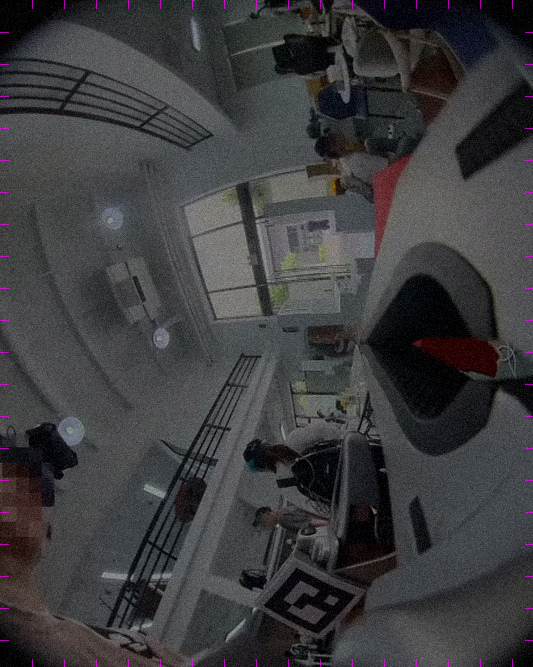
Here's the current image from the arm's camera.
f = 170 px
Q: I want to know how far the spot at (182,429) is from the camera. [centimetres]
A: 325 cm
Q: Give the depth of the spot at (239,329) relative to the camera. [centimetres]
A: 434 cm
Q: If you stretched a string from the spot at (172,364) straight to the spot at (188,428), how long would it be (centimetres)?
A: 180 cm
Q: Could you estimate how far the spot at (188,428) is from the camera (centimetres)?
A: 326 cm
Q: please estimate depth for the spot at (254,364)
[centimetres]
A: 440 cm
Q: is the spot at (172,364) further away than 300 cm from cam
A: yes
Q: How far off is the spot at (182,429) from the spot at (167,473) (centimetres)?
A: 150 cm
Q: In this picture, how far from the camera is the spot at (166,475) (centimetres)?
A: 320 cm
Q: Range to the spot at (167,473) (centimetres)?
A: 324 cm
